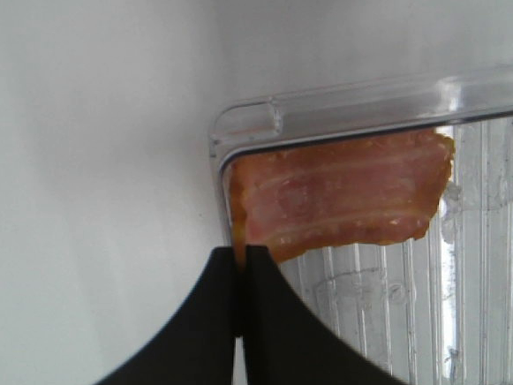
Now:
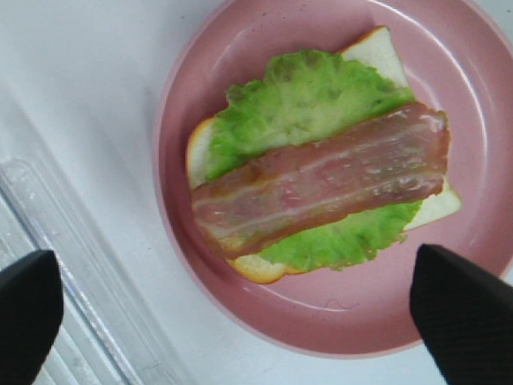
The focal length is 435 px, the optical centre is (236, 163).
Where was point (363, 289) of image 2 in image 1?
out of view
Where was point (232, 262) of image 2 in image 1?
out of view
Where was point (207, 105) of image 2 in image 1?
out of view
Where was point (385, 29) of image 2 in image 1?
out of view
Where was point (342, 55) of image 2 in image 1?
out of view
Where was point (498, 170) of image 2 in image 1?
out of view
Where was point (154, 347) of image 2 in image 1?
out of view
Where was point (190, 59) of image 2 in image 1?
out of view
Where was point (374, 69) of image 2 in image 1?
out of view
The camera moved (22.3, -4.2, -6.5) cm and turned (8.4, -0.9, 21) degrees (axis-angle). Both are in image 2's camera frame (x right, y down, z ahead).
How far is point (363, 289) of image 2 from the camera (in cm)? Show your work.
In image 1: out of view, so can't triangulate
Depth ≈ 25.8 cm
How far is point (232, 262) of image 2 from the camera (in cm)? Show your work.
In image 1: out of view, so can't triangulate
Depth ≈ 23.1 cm
